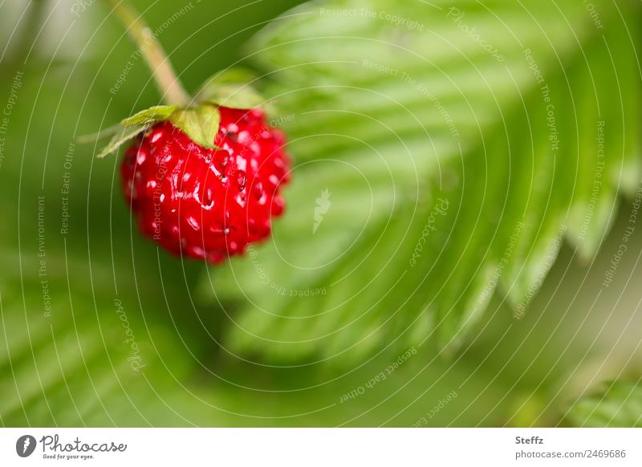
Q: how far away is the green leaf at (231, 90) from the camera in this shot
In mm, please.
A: Maybe 70 millimetres.
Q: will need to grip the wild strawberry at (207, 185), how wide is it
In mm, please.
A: My estimate is 12 millimetres.
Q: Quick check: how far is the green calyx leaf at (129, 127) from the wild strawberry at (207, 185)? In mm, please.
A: About 7 millimetres, straight-line.
